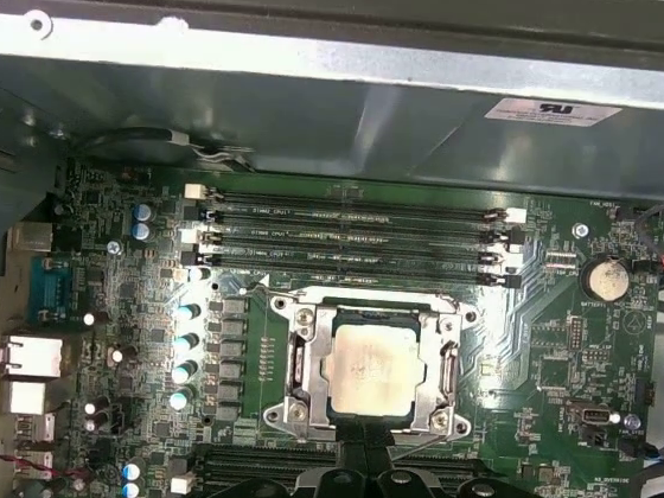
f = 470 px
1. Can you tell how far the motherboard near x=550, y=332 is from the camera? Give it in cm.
I'd estimate 23.4 cm.
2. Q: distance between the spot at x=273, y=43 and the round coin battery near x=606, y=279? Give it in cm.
~21.3 cm
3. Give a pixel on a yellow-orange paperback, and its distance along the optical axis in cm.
I can't spot any yellow-orange paperback.
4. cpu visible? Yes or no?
Yes.
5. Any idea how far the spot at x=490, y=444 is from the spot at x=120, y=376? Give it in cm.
Approximately 18.8 cm.
